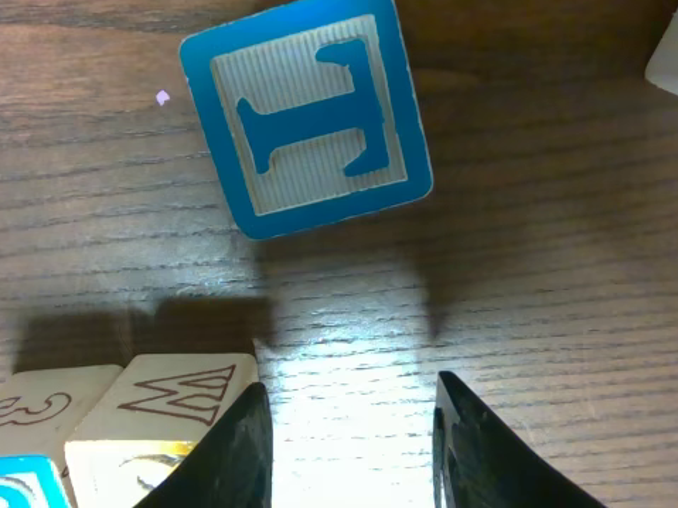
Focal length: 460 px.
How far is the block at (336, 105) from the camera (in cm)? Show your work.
Real span ≈ 2.9 cm
Edges: (207, 139), (413, 86)
Span in the image = √((413 - 207)² + (139 - 86)²) = 213 px
Distance from the camera = focal length · real span / span in the image = 460 · 2.9 / 213 = 6.3 cm
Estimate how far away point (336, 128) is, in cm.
6.4
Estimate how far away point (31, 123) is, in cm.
9.4
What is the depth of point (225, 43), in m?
0.06
